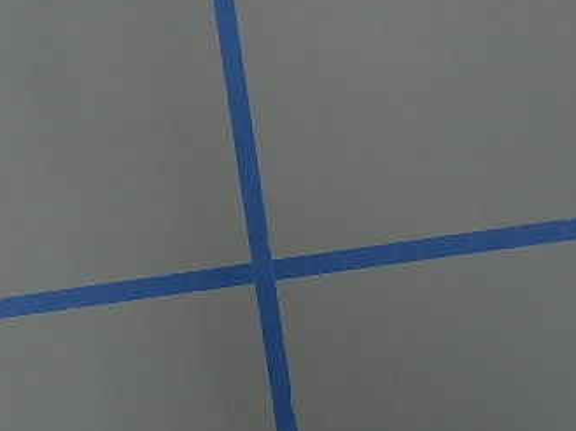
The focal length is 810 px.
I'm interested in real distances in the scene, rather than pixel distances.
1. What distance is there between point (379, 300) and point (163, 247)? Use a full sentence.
The distance of point (379, 300) from point (163, 247) is about 4.3 in.
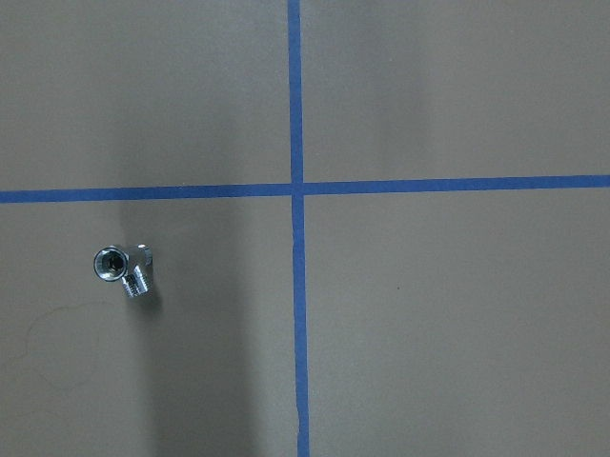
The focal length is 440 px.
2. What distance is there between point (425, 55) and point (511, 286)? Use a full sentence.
The distance of point (425, 55) from point (511, 286) is about 8.0 in.
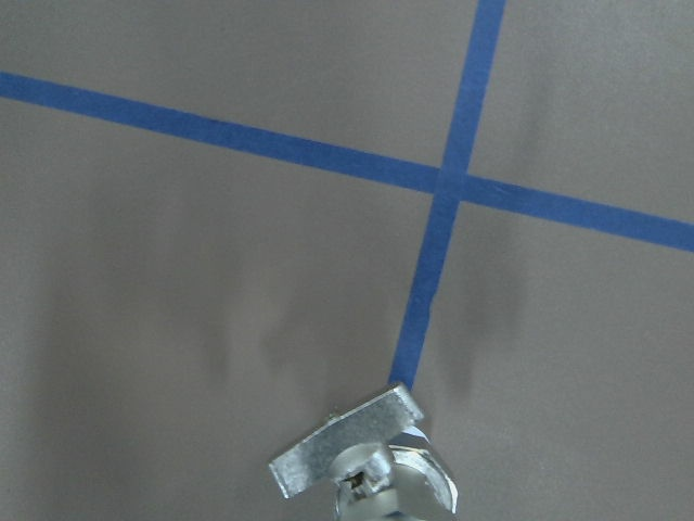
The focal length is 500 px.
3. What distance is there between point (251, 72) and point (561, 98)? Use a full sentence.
The distance of point (251, 72) from point (561, 98) is about 4.5 in.
